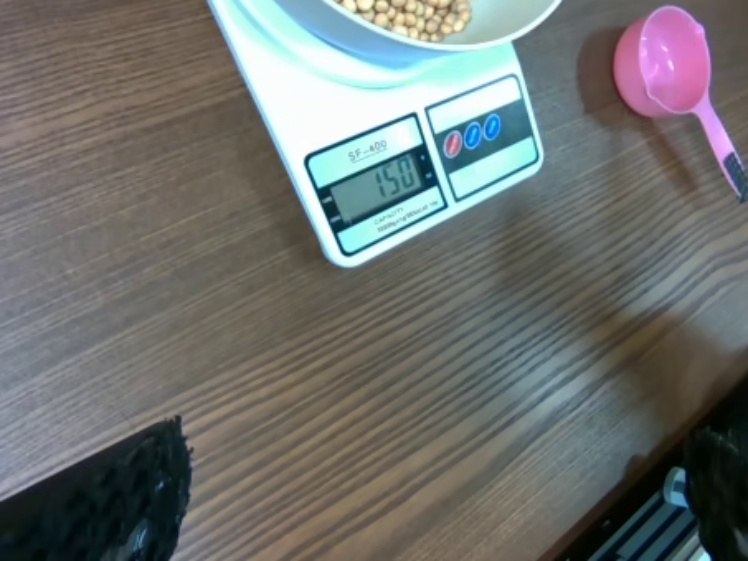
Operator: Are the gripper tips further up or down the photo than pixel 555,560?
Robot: Up
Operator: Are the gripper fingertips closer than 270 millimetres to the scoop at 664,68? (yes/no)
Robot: No
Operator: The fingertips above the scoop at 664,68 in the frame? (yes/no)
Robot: No
